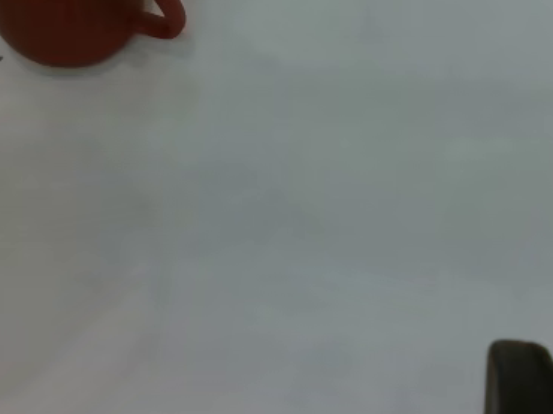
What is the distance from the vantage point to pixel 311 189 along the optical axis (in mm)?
531

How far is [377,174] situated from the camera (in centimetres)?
53.0

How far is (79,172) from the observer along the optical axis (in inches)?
21.78

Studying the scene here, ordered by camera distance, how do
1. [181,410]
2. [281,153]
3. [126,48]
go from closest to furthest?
[181,410] < [281,153] < [126,48]

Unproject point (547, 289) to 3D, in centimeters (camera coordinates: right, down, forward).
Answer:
(14.6, 4.5, 48.8)

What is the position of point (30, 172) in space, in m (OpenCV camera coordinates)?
(-0.147, -0.021, 0.557)

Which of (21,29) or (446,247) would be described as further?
(21,29)

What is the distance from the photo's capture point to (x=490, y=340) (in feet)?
1.574

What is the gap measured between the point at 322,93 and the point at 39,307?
20.6 centimetres

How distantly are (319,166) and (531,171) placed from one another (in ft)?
0.406

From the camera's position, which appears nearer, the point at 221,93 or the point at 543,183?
the point at 543,183

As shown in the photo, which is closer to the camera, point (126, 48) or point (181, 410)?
point (181, 410)

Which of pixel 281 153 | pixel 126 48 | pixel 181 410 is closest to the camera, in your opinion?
pixel 181 410

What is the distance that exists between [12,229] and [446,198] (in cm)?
25.1

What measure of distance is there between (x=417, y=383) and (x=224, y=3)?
0.917ft

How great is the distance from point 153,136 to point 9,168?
0.087 meters

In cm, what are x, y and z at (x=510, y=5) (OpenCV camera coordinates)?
(15.0, -13.0, 57.3)

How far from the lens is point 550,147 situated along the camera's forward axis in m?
0.525

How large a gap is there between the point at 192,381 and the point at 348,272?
0.102 m

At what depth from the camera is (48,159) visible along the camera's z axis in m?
0.560

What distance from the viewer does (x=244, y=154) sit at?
546mm

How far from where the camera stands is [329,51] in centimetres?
57.2

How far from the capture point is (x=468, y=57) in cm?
55.9
